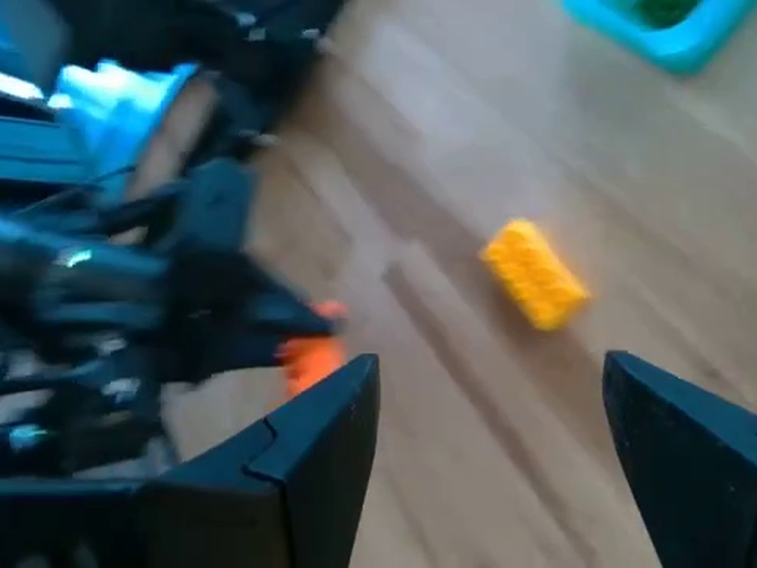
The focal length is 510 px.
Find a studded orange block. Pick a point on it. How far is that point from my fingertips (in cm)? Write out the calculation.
Where the fingertips would meet: pixel (498, 373), depth ~ 10.9 cm
Studded orange block: pixel (549, 292), depth ~ 30.3 cm
Forward = object depth - fingertip depth = 30.3 - 10.9 = 19.4 cm
Right of the fingertips ~ 4.9 cm
Down from the fingertips ~ -1.5 cm
Total distance = sqrt(forward**2 + right**2 + down**2) = sqrt(19.4**2 + 4.9**2 + (-1.5)**2) = 20.1 cm
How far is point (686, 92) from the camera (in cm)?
29.1
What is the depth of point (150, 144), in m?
0.64
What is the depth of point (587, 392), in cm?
30.4
